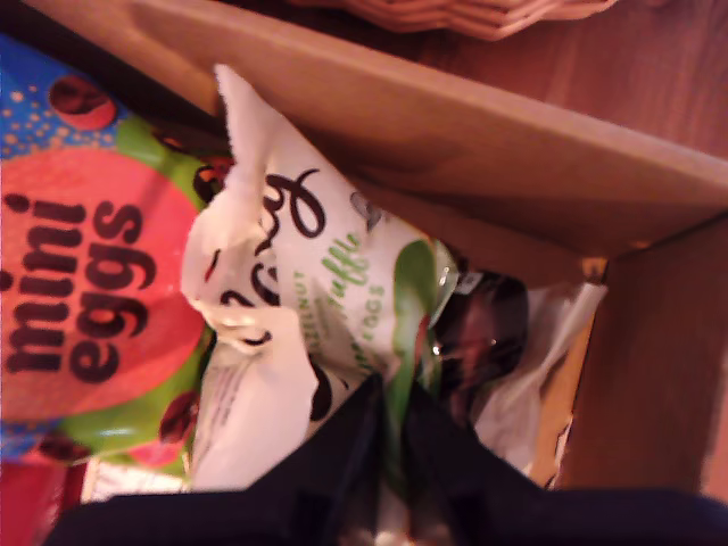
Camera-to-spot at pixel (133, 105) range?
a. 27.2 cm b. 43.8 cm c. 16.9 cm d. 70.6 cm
c

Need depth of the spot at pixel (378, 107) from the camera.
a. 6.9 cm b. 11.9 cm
b

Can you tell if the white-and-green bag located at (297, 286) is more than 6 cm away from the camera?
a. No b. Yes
b

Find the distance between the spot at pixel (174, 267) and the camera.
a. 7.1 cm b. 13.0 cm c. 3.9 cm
b

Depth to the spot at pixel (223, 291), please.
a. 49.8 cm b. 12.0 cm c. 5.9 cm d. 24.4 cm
b

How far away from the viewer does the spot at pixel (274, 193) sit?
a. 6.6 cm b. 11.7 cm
b

